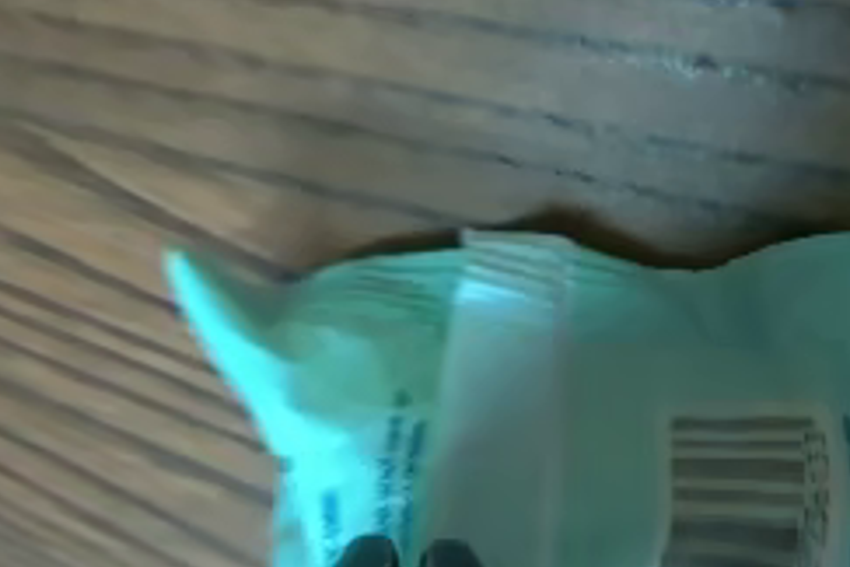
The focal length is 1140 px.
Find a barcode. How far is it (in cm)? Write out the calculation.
Location: (750, 470)
Endpoints: (669, 532), (822, 548)
Size in pixels = √((822 − 669)² + (548 − 532)²) = 154 px
True size ≈ 1.6 cm
Distance from the camera = focal length × true size / size in pixels = 1140 × 1.6 / 154 = 11.8 cm
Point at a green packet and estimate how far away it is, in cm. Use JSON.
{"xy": [680, 435], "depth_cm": 11.7}
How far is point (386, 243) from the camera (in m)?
0.138
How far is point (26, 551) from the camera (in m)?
0.169
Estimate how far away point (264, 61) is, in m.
0.140
